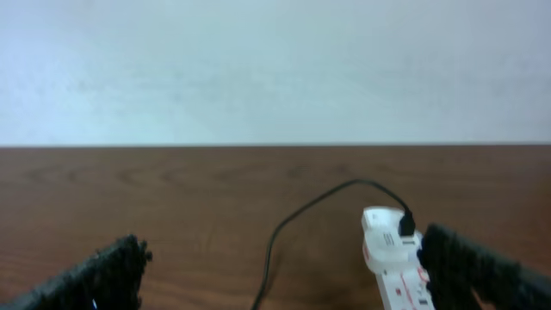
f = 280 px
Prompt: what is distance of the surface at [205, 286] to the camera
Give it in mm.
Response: About 351 mm from the camera.

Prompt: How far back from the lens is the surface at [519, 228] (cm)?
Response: That's 39.8 cm.

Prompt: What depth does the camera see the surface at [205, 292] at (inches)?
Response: I'd say 13.6 in.

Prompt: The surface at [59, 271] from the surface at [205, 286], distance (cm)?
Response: Approximately 20.8 cm.

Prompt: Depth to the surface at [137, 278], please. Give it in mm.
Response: The depth is 90 mm.

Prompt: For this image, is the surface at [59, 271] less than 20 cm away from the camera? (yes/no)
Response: no

